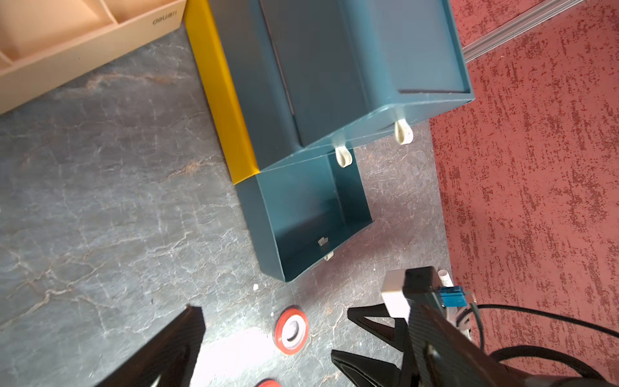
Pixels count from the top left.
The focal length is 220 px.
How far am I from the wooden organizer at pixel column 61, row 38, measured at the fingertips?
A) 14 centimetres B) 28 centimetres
B
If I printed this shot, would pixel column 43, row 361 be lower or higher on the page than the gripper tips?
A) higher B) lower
B
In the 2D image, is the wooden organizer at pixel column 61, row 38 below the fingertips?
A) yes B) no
B
